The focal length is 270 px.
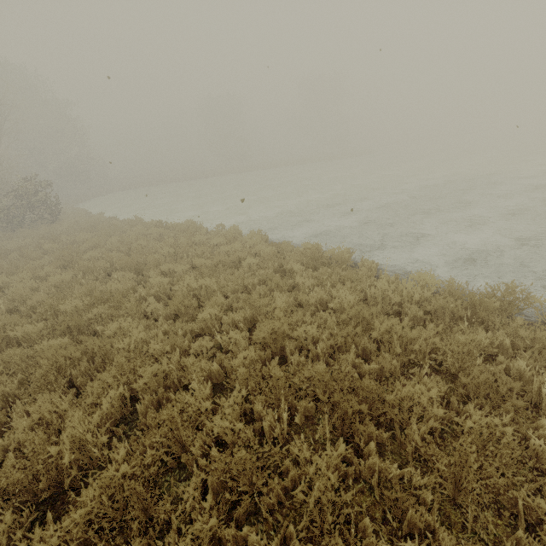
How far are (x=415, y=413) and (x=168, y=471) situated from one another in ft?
9.83

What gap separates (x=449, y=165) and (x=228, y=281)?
2842 centimetres

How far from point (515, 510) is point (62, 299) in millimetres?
8539

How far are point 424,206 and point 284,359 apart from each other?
11.8 m

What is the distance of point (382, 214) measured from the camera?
12508 mm

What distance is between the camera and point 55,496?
3113 millimetres

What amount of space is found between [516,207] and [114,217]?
69.7 feet

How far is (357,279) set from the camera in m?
6.16

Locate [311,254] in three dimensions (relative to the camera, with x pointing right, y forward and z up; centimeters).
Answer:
(105, 740, 50)

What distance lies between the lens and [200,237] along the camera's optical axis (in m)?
10.5

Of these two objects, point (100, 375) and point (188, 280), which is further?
point (188, 280)

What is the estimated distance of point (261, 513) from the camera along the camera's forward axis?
273 centimetres

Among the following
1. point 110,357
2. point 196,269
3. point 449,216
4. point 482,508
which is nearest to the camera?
point 482,508

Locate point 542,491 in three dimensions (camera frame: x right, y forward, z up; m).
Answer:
(2.54, 2.58, -2.07)

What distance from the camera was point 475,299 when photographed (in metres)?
4.16

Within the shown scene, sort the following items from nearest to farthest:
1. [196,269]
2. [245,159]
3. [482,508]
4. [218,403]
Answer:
[482,508] → [218,403] → [196,269] → [245,159]

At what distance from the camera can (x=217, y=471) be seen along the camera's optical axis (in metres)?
2.90

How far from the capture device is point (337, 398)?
125 inches

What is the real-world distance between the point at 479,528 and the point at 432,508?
505 mm

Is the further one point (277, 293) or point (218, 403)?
point (277, 293)

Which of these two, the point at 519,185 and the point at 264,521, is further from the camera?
the point at 519,185

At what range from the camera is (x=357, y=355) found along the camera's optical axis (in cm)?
432
